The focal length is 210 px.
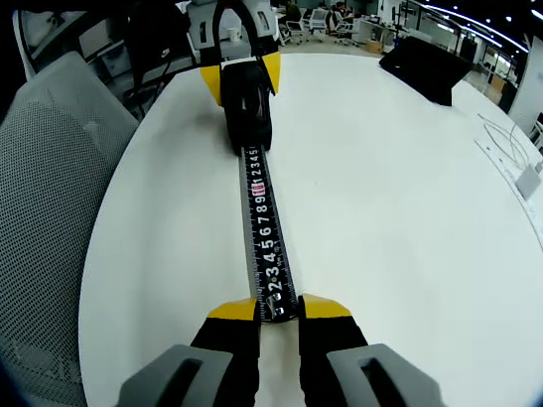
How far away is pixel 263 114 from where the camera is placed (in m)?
0.18

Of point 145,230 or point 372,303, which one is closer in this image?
point 372,303

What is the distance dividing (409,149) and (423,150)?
2.4cm

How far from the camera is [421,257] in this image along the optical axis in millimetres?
136

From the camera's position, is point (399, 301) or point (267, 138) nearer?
point (399, 301)

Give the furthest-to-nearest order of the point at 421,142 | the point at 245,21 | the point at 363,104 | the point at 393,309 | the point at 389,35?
1. the point at 389,35
2. the point at 363,104
3. the point at 421,142
4. the point at 245,21
5. the point at 393,309

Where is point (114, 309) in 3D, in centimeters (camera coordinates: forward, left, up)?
(12.2, 13.0, -8.8)

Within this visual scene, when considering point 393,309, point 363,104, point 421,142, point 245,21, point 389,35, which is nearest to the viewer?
point 393,309

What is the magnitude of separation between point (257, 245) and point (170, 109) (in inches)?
12.07

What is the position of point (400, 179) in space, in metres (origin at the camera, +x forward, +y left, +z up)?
(0.187, -0.132, 0.024)

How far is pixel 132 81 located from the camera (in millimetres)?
790

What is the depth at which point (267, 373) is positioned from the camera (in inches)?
3.93

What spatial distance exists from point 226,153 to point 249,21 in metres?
0.15

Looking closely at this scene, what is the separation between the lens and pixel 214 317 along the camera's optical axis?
0.08 m

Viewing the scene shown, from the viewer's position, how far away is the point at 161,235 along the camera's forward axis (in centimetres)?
16.4

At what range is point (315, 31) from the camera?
3508 millimetres

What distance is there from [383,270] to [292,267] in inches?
2.71

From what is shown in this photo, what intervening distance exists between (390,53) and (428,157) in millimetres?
419

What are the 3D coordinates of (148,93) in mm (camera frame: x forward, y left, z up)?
(1132, 854, 752)

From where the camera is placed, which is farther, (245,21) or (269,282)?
(245,21)

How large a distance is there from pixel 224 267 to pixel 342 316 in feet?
0.31

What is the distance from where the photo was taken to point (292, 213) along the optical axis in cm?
17.1

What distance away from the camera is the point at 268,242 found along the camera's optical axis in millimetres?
143
